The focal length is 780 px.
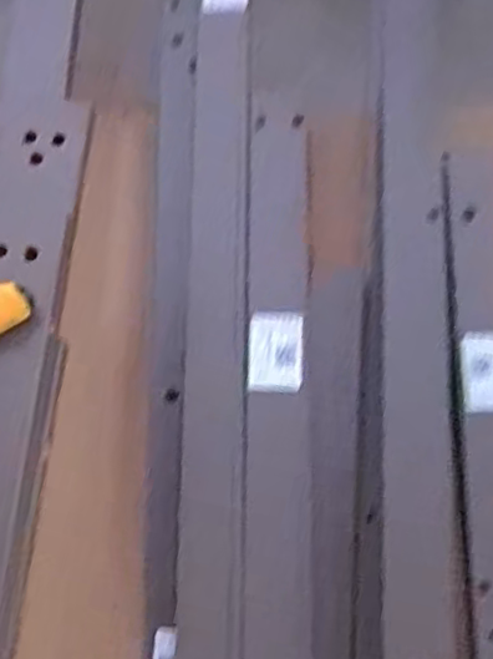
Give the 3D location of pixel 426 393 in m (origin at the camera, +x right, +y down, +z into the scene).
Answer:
(0.142, 0.050, 0.610)

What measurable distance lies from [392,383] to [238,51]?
1.086 feet

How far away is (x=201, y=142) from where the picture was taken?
702 mm

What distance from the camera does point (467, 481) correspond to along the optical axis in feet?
1.915

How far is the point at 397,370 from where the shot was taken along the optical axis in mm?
620

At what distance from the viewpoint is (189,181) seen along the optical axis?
27.94 inches

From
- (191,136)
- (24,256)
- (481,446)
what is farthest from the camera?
(191,136)

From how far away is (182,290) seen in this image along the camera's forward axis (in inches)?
28.04

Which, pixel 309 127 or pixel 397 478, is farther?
pixel 309 127

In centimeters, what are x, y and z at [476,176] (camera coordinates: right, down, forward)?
(18.6, -12.3, 64.2)

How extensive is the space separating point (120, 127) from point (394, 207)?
0.257 metres

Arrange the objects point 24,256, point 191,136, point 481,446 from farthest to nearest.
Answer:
1. point 191,136
2. point 481,446
3. point 24,256

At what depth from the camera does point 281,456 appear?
2.037ft

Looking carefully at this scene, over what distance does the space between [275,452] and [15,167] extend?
0.284 metres

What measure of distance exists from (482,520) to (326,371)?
0.172 m

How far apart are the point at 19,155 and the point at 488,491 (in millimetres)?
417

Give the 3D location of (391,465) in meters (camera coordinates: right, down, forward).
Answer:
(0.114, 0.106, 0.601)

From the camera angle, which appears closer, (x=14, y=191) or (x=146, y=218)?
(x=14, y=191)

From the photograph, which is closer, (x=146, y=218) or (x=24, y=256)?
(x=24, y=256)

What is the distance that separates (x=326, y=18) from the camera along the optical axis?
1.089 meters

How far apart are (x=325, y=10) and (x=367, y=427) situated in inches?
27.94

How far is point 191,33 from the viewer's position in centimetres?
72.2

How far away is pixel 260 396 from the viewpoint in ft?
2.087
